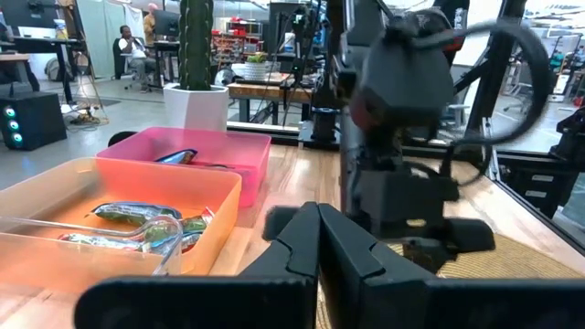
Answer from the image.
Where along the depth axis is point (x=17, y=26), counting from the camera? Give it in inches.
137.5 inches from the camera.

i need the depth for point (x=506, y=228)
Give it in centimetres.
45.7 centimetres from the camera.

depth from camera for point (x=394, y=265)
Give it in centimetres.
6.2 centimetres or so.

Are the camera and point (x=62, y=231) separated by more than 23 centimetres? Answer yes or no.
yes

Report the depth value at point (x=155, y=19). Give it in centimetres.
The camera is 428.7 centimetres from point (x=155, y=19).

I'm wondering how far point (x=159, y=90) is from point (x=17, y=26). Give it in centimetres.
It's about 173.3 centimetres.

